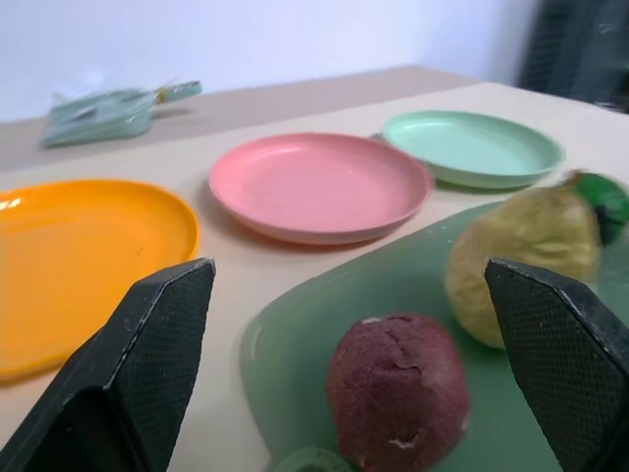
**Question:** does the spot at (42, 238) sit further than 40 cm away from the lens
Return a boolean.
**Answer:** False

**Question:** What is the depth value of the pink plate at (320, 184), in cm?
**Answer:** 36.2 cm.

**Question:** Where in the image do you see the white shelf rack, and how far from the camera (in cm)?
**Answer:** White shelf rack not visible.

